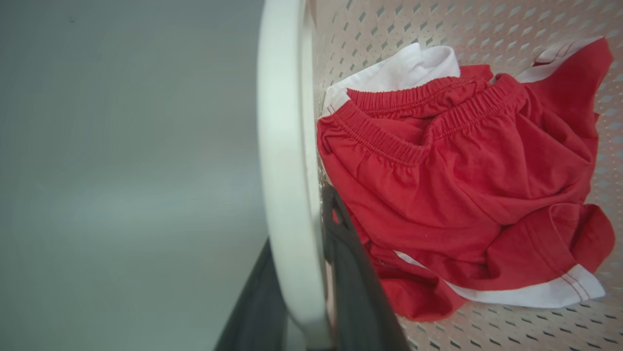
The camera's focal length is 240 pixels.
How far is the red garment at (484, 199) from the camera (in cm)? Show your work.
Actual size ≈ 16.4 cm
Edge pixels: (460, 77), (505, 302)
Size in the image = sqrt((505 - 460)^2 + (302 - 77)^2) = 229 px
Distance = focal length * actual size / size in the image = 240 * 16.4 / 229 = 17.2 cm
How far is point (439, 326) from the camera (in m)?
0.15
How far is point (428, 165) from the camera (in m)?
0.17
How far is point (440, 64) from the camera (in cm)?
18.0
